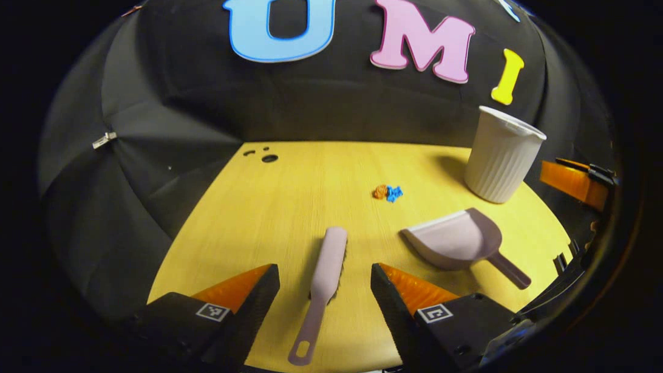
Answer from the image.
Q: distance from camera to the trash @ [391, 192]? Round it. Don't use digits.
A: seventeen inches
Q: I'm checking: the pink dustpan @ [456, 242] further than 5 inches from the camera?
A: yes
Q: What's the range from the camera to the spot at [393, 321]? Round it. Don't use digits.
A: three inches
Q: What is the depth value of the spot at [348, 144]? Round it. Don't use digits.
A: twenty-six inches
Q: How far back from the spot at [317, 41] is the spot at [190, 118] along the optical axis? Round it. Don't use digits.
A: five inches
